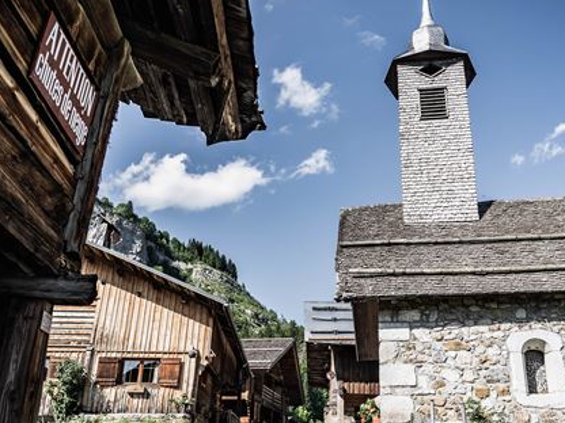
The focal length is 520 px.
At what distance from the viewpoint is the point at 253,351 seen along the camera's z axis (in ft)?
91.5

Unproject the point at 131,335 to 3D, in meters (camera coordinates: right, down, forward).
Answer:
(-4.15, 3.43, 15.21)

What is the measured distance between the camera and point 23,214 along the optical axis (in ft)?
8.35

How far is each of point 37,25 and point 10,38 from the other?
263mm

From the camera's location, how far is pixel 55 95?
9.31ft

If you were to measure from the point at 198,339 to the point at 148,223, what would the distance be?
6894 centimetres

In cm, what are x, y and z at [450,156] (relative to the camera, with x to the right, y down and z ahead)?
(433, -142, 1309)

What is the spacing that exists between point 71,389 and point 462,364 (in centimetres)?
1022

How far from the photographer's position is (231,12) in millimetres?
3162

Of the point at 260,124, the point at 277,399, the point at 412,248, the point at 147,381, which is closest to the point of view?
the point at 260,124

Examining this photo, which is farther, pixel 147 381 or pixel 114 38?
pixel 147 381

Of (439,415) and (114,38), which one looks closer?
(114,38)

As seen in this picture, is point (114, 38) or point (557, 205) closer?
point (114, 38)

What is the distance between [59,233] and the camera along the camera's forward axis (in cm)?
296

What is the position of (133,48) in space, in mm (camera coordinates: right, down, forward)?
(-997, -1111, 3622)

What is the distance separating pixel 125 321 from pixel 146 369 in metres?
1.48

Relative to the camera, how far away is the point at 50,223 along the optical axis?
286 cm

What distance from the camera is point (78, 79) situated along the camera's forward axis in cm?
308

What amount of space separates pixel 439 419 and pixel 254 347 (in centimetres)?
2086

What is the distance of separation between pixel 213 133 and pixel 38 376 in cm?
209

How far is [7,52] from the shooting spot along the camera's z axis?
2445 mm

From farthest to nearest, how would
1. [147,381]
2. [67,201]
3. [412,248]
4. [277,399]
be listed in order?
1. [277,399]
2. [147,381]
3. [412,248]
4. [67,201]

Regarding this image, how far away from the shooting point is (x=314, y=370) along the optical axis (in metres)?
22.4
